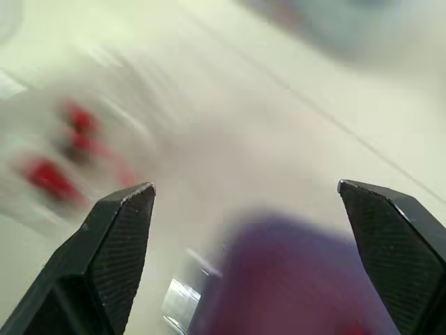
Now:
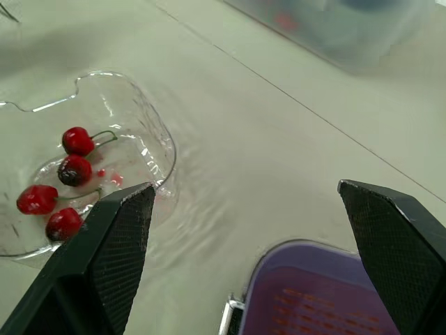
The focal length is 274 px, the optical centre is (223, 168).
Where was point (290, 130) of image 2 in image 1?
[283, 114]
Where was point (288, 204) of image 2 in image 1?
[273, 184]
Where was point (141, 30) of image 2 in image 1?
[146, 12]
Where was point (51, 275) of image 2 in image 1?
on the gripper
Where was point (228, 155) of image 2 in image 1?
[218, 135]
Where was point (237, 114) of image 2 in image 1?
[232, 97]
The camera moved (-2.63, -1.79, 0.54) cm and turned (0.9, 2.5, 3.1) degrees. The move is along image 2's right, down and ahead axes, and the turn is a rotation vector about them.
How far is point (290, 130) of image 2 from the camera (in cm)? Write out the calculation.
Match in image 1: (283, 114)
Lens distortion: small
With the camera's turn undone = (283, 114) rotated by (-0.9, -2.5, -3.1) degrees = (268, 116)
Disparity in x = 268 - 290 = -22 px
Pixels from centre = 268 - 223 = 45 px
Depth = (focal length * move right - pixels from centre * move ahead) / disparity = (274 * (-2.63) - 45 * 0.54) / (-22) = (-720.62 - 24.3) / (-22) = -744.92 / (-22) = 33.9 cm
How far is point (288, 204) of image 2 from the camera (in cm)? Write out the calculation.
Match in image 1: (273, 184)
Lens distortion: small
With the camera's turn undone = (273, 184) rotated by (-0.9, -2.5, -3.1) degrees = (262, 186)
Disparity in x = 262 - 288 = -26 px
Pixels from centre = 262 - 223 = 39 px
Depth = (focal length * move right - pixels from centre * move ahead) / disparity = (274 * (-2.63) - 39 * 0.54) / (-26) = (-720.62 - 21.06) / (-26) = -741.68 / (-26) = 28.5 cm
